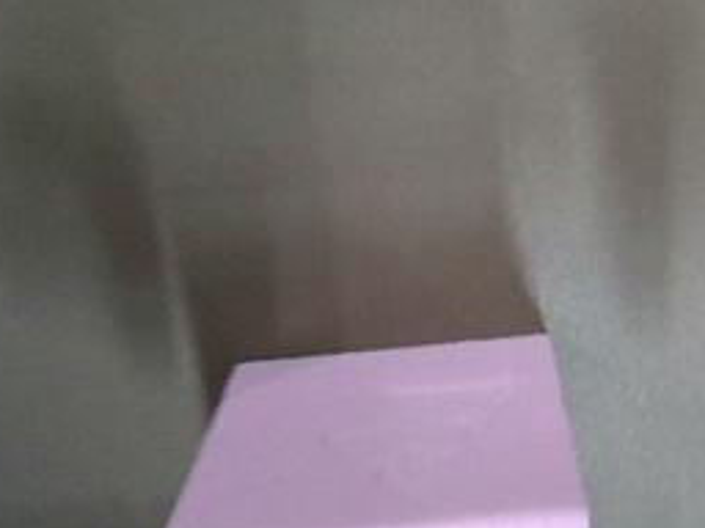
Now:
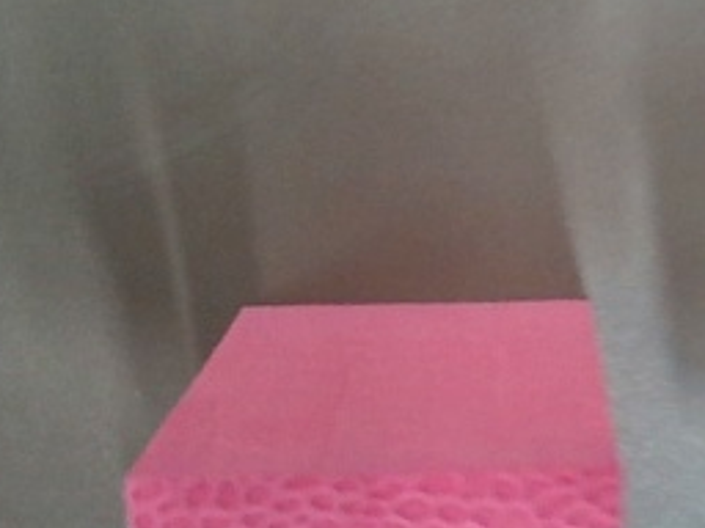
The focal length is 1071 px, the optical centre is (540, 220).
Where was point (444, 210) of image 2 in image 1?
out of view
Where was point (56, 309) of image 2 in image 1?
[84, 18]
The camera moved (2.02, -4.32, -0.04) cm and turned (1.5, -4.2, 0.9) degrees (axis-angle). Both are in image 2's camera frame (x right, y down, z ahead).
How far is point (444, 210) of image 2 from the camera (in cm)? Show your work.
In image 1: out of view, so can't triangulate
Depth ≈ 18.1 cm
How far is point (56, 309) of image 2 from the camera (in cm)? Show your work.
In image 1: (84, 18)
Lens distortion: small
With the camera's turn undone = (84, 18) rotated by (-1.5, 4.2, -0.9) degrees = (173, 58)
Disparity in y = 58 - 309 = -251 px
Pixels from centre = 58 - 220 = -162 px
Depth = (focal length · move down - pixels from centre · move ahead) / disparity = (1071 · (-4.32) - (-162) · (-0.04)) / (-251) = (-4626.72 - 6.48) / (-251) = -4633.2 / (-251) = 18.5 cm
